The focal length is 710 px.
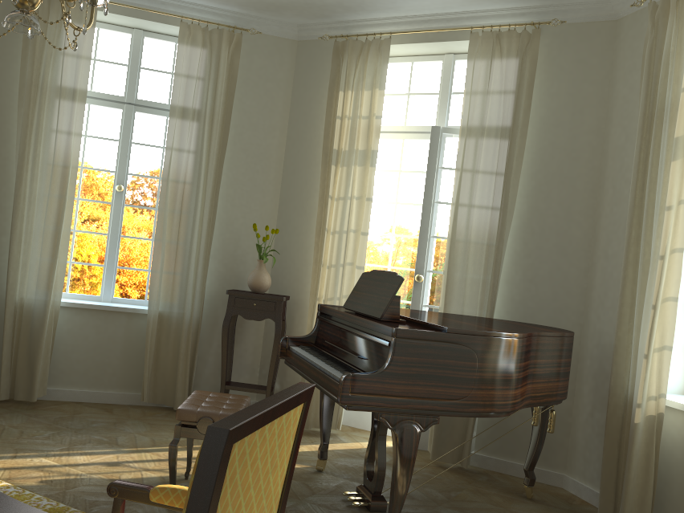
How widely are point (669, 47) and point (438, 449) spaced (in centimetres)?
323

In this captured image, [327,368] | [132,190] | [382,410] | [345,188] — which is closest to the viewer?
[382,410]

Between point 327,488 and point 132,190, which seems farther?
point 132,190

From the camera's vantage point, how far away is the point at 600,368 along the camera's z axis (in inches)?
199

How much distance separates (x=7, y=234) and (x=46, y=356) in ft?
3.59

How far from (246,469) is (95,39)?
5812mm

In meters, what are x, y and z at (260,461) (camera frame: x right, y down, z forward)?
(-0.19, 0.48, 1.68)

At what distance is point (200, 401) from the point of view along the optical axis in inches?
162

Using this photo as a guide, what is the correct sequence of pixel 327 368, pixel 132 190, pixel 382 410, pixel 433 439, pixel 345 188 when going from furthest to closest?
1. pixel 132 190
2. pixel 345 188
3. pixel 433 439
4. pixel 327 368
5. pixel 382 410

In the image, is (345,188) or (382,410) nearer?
(382,410)

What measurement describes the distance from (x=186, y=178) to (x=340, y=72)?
164cm

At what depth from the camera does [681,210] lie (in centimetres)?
427

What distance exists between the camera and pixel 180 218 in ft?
20.4

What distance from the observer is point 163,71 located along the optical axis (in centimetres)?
662

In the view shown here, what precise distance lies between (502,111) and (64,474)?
13.2ft

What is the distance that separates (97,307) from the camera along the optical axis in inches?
242

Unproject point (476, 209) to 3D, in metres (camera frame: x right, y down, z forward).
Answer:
(1.05, -0.37, 5.57)

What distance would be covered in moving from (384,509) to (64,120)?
4057 mm

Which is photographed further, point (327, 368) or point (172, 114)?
point (172, 114)

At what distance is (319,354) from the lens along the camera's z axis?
15.0 feet

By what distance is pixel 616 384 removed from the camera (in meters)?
4.57

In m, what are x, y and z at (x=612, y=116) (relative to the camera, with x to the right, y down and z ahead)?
(1.98, -1.02, 5.27)

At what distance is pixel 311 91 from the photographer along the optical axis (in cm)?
656
